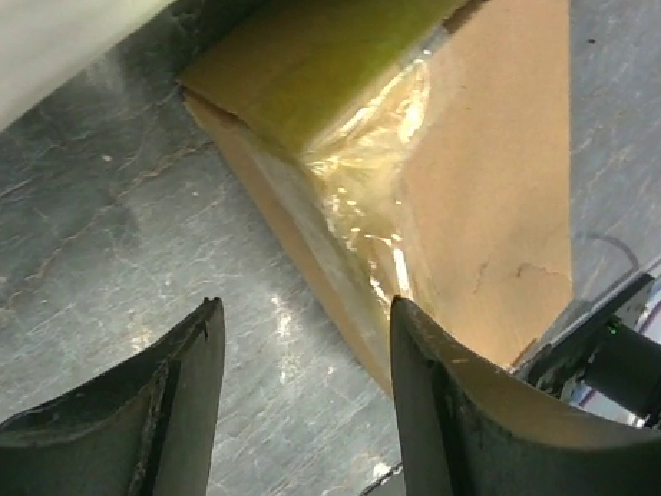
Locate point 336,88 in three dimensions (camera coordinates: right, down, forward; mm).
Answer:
(1, -33, 116)

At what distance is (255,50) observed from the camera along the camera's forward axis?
13.4cm

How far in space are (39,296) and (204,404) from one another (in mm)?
58

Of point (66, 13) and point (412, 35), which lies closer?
point (66, 13)

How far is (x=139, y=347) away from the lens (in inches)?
6.84

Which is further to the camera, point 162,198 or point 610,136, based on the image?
point 610,136

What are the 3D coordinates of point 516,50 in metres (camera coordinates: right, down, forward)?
(0.048, -0.050, 0.144)

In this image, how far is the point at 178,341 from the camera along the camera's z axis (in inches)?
4.32

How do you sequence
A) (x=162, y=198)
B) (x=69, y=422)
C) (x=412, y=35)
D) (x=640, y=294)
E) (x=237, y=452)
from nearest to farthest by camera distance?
1. (x=69, y=422)
2. (x=412, y=35)
3. (x=162, y=198)
4. (x=237, y=452)
5. (x=640, y=294)

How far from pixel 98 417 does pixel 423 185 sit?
97 millimetres

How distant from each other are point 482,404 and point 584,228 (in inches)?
13.38

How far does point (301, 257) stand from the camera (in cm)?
18.6

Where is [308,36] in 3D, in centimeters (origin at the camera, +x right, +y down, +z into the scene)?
(-0.5, -4.9, 13.0)

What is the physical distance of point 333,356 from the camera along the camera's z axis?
9.79 inches

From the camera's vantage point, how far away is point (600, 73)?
0.297m

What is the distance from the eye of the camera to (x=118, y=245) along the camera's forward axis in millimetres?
153

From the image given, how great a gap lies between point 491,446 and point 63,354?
0.133m

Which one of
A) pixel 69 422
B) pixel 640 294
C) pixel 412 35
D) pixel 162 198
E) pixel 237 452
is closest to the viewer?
pixel 69 422

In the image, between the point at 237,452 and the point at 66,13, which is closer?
the point at 66,13

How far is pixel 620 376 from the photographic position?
470 mm

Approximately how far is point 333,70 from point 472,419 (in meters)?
0.078

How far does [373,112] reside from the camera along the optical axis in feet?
0.385

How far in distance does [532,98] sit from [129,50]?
0.110 meters
